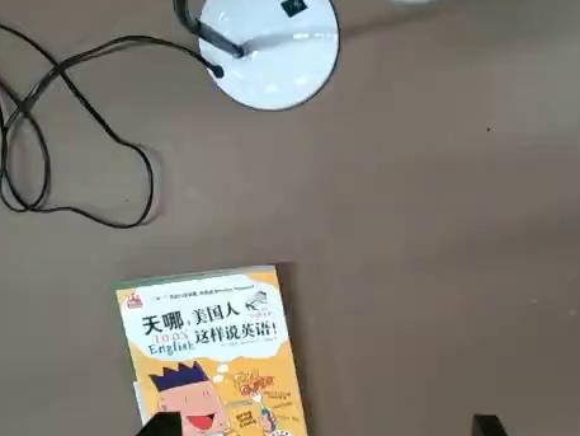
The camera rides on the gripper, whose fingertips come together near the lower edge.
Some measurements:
Where is the orange-yellow book left-right relative to the gripper fingers, and how far in centimetres? Return JSON. Count right as positive. -> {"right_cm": -15.4}
Compute the distance along the gripper's forward axis from the finger tips to the orange-yellow book. Use centimetres. Return JSON. -> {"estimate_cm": 37.1}
